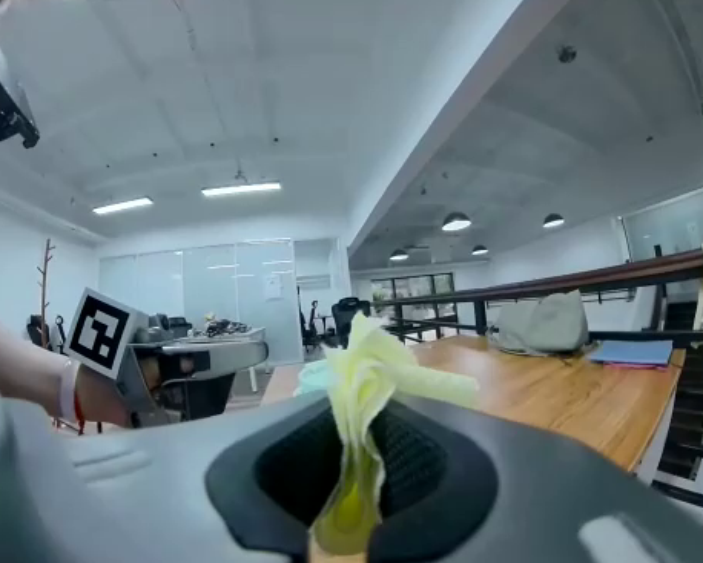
Between pixel (422,114) and pixel (393,181), the one more in the foreground is pixel (422,114).
Measured point to point, pixel (422,114) and pixel (237,88) are 2.41 metres apart.
From the lens, pixel (166,154) is about 2.94 metres away.
Between pixel (487,361) and pixel (301,237), the one that lies farther from the camera is pixel (301,237).
The depth of pixel (266,240) is 4.21 metres.
From the look of it, pixel (237,88) is 2.20 metres from the camera.
